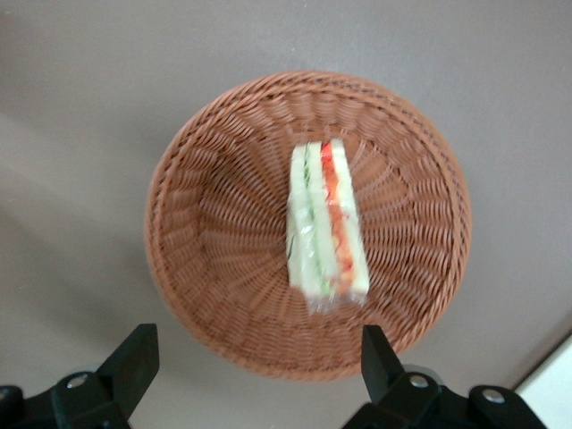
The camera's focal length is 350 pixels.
Question: Do you know how wide the round reddish-brown wicker basket at pixel (223, 260) is, in centimeters? Roughly is fine. Number only.
Answer: 29

Question: Which is farther out, the triangular white-bread sandwich at pixel (324, 220) or the round reddish-brown wicker basket at pixel (223, 260)?
Answer: round reddish-brown wicker basket

Question: The triangular white-bread sandwich at pixel (324, 220) to the round reddish-brown wicker basket at pixel (223, 260), how far, in centimeters? Roughly is fine. Number only.
Answer: 14

